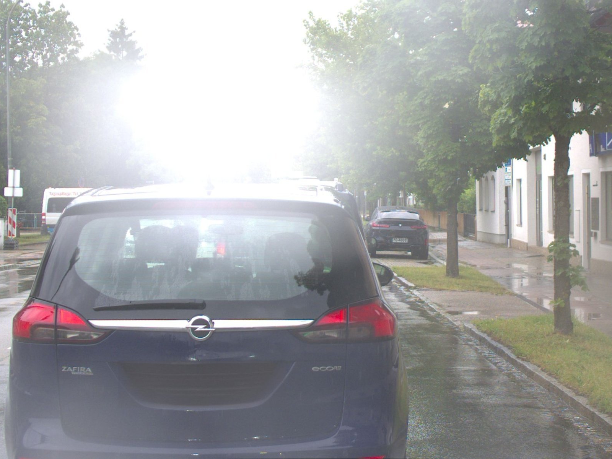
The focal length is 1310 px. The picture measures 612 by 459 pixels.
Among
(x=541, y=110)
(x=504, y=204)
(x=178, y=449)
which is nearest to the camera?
(x=178, y=449)

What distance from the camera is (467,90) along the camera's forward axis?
2527 centimetres

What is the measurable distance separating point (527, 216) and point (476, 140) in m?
20.4

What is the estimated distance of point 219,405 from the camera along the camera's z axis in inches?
211

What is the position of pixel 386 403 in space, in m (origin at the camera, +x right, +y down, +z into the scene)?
(0.33, 0.71, 5.39)

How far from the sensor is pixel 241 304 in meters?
5.34

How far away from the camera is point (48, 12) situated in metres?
57.2

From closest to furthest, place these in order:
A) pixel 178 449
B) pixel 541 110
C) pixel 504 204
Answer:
pixel 178 449 → pixel 541 110 → pixel 504 204

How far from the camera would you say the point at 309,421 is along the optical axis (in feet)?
17.6

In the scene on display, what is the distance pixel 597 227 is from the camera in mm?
32324

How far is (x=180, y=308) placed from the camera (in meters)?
5.34

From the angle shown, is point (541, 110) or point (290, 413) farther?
point (541, 110)

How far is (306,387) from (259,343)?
257 mm

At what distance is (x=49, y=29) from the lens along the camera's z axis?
56.2 m

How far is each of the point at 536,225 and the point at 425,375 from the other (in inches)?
1536

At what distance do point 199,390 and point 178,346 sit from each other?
208mm

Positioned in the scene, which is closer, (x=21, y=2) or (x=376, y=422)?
(x=376, y=422)

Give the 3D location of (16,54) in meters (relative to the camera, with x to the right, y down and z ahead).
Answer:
(-12.36, -7.44, 56.04)

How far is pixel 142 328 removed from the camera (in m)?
5.33

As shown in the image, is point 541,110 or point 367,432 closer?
point 367,432

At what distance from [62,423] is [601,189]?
28.1 metres

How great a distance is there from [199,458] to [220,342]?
1.54ft

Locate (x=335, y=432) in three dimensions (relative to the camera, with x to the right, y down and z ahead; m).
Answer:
(0.12, 0.81, 5.31)
